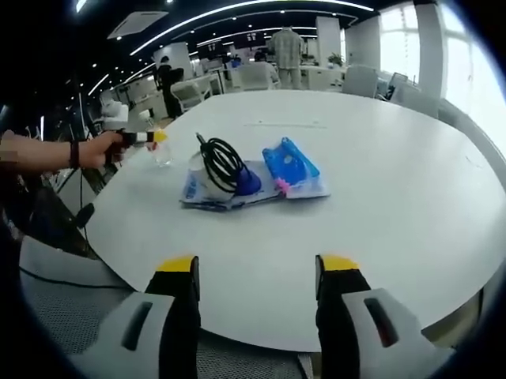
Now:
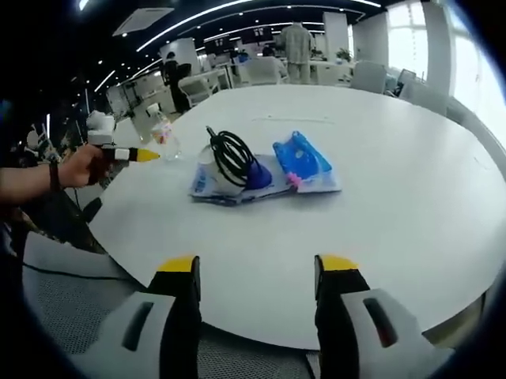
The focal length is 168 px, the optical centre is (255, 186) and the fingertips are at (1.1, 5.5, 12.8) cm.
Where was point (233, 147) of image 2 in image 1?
[223, 153]
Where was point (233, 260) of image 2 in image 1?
[226, 264]
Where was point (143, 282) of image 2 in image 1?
[138, 289]
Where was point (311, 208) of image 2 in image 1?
[300, 212]
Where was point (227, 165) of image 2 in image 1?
[216, 172]
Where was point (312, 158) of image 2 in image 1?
[301, 163]
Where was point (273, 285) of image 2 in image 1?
[267, 288]
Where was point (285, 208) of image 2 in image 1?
[274, 213]
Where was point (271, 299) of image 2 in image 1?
[266, 302]
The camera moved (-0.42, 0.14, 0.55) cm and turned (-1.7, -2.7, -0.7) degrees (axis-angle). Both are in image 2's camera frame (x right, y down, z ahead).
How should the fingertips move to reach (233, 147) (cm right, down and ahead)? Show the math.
Same point in image 1: (223, 153)
Lens distortion: small
Corrected for the turn = (223, 153) rotated by (1.7, 2.7, 0.7) degrees = (231, 148)
Disparity in x = 231 − 233 = -2 px, too small to triangulate
Estimated depth ≈ 30.4 cm
Right of the camera ≈ -4.2 cm
Down from the camera ≈ -7.4 cm
Offset = (right, down, depth) − fingertips = (-4.2, -7.4, 30.4) − (1.1, 5.5, 12.8) = (-5.3, -12.9, 17.6) cm
Between the fingers? no
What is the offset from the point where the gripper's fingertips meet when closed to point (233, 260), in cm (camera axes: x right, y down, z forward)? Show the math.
Same point in image 1: (226, 264)
Lens distortion: small
Corrected for the turn = (226, 264) rotated by (1.7, 2.7, 0.7) degrees = (234, 257)
Disparity in y = 257 − 260 = -3 px, too small to triangulate
Estimated depth ≈ 22.2 cm
Right of the camera ≈ -3.2 cm
Down from the camera ≈ 10.5 cm
Offset = (right, down, depth) − fingertips = (-3.2, 10.5, 22.2) − (1.1, 5.5, 12.8) = (-4.3, 5.0, 9.4) cm
Between the fingers? no
